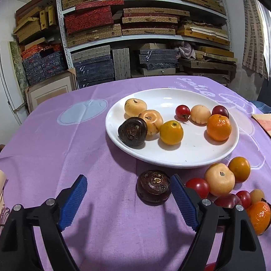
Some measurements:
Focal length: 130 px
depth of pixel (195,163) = 13.3cm
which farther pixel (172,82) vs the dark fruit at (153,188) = pixel (172,82)
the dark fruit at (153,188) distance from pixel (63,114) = 36.7cm
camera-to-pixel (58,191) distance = 15.4cm
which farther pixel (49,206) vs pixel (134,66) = pixel (134,66)
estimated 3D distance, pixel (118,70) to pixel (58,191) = 127.1cm
